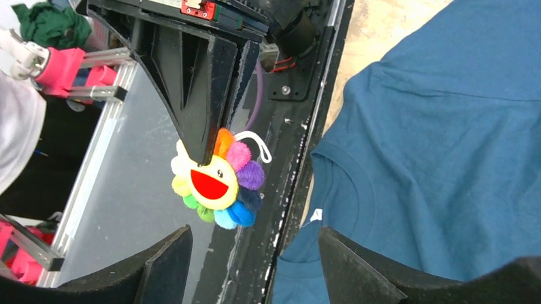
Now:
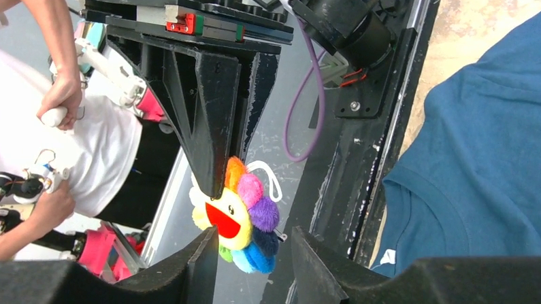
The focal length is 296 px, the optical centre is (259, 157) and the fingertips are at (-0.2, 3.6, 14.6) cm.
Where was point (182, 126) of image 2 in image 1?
[172, 100]
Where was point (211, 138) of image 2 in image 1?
[211, 110]
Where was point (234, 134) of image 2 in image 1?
[225, 109]
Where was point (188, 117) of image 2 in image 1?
[183, 92]
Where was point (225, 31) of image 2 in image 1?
[231, 20]
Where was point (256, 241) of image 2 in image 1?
[242, 199]
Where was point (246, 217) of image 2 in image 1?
[234, 179]
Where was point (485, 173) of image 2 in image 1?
[386, 145]
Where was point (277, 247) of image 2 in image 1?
[260, 202]
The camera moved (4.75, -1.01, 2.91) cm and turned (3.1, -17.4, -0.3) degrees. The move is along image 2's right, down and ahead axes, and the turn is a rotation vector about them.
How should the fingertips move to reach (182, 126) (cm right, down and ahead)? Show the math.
Match in image 1: (172, 100)
Lens distortion: small
With the camera's turn undone = (172, 100) rotated by (-3.1, 17.4, 0.3) degrees = (265, 118)
Shift in x = 265 − 182 = 83 px
Pixels from centre = 265 − 259 = 6 px
Depth = (focal length × move right − pixels from centre × move ahead) ÷ shift = (296 × 4.75 − 6 × 2.91) ÷ 83 = (1406 − 17.46) ÷ 83 = 1388.54 ÷ 83 = 16.7 cm
Right of the camera = (x − centre x) × depth ÷ focal length = (182 − 259) × 16.7 ÷ 296 = -4.3 cm
Down from the camera = (y − centre y) × depth ÷ focal length = (126 − 157) × 16.7 ÷ 296 = -1.7 cm
From the fingertips = (right, down, depth) − fingertips = (-4.3, -1.7, 16.7) − (-0.2, 3.6, 14.6) = (-4.1, -5.3, 2.1) cm
Would the fingertips close on that exact spot? no
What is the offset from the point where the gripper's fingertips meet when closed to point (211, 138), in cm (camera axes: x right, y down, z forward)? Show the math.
Match in image 1: (211, 110)
Lens distortion: small
With the camera's turn undone = (211, 110) rotated by (-3.1, 17.4, 0.3) degrees = (302, 127)
Shift in x = 302 − 211 = 91 px
Pixels from centre = 302 − 259 = 43 px
Depth = (focal length × move right − pixels from centre × move ahead) ÷ shift = (296 × 4.75 − 43 × 2.91) ÷ 91 = (1406 − 125.13) ÷ 91 = 1280.87 ÷ 91 = 14.1 cm
Right of the camera = (x − centre x) × depth ÷ focal length = (211 − 259) × 14.1 ÷ 296 = -2.3 cm
Down from the camera = (y − centre y) × depth ÷ focal length = (138 − 157) × 14.1 ÷ 296 = -0.9 cm
From the fingertips = (right, down, depth) − fingertips = (-2.3, -0.9, 14.1) − (-0.2, 3.6, 14.6) = (-2.1, -4.5, -0.5) cm
Would the fingertips close on that exact spot? no
